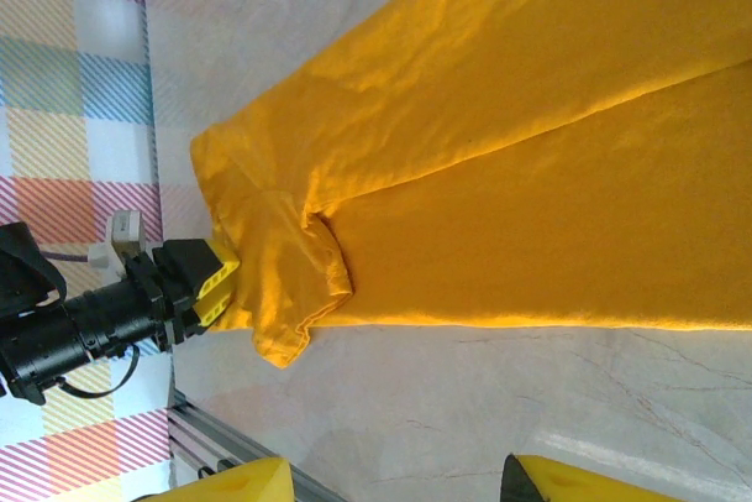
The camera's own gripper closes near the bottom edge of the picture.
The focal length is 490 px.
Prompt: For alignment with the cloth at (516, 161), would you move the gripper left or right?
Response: right

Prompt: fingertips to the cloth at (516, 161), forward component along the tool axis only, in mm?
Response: Around 189 mm to go.

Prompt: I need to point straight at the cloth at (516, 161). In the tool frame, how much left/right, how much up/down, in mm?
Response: It's 64 mm right and 25 mm up in the gripper's frame.

